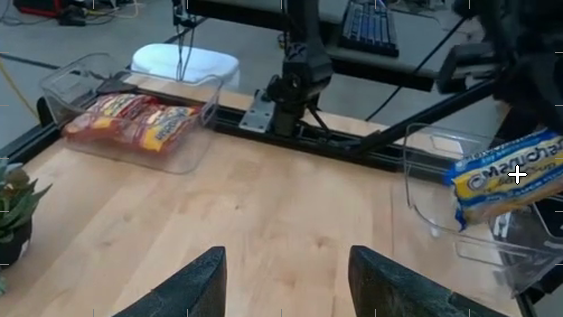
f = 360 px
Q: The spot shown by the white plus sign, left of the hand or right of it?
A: Right.
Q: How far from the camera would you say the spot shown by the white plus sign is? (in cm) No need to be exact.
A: 34 centimeters.
